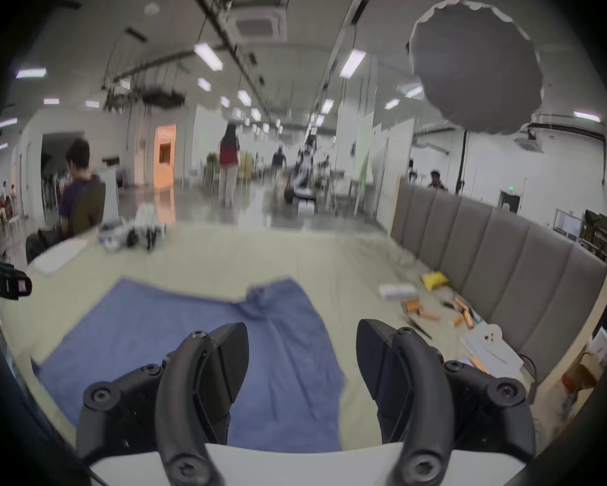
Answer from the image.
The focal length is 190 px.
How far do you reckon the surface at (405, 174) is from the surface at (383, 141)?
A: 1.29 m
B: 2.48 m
A
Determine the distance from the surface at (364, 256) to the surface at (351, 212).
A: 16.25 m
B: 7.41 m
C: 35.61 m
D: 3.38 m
D
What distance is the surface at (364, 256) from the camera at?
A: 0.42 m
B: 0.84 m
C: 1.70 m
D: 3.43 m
B
